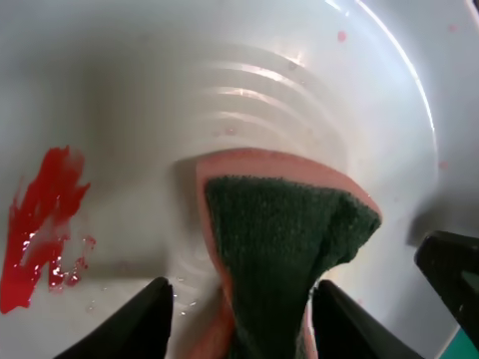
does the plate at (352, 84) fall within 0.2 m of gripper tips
yep
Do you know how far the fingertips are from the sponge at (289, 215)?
approx. 1.2 in
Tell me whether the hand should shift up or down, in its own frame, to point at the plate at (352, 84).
up
